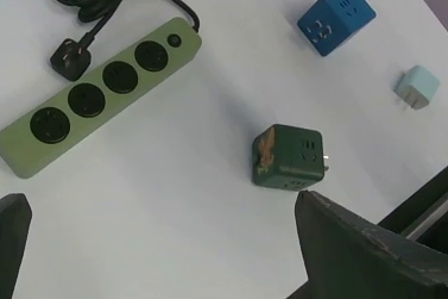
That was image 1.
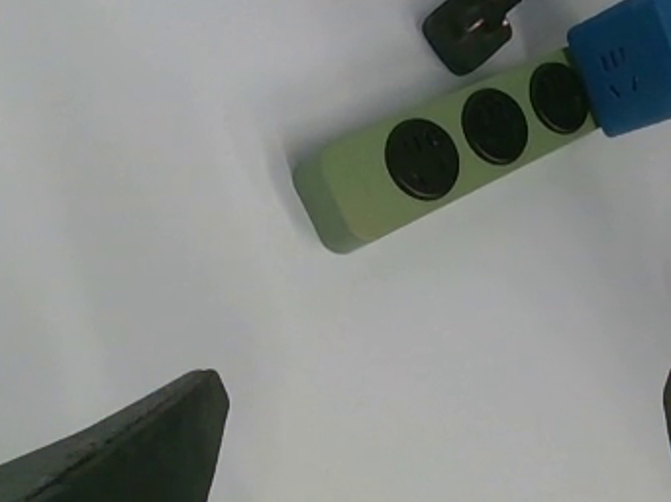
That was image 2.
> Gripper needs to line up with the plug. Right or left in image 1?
left
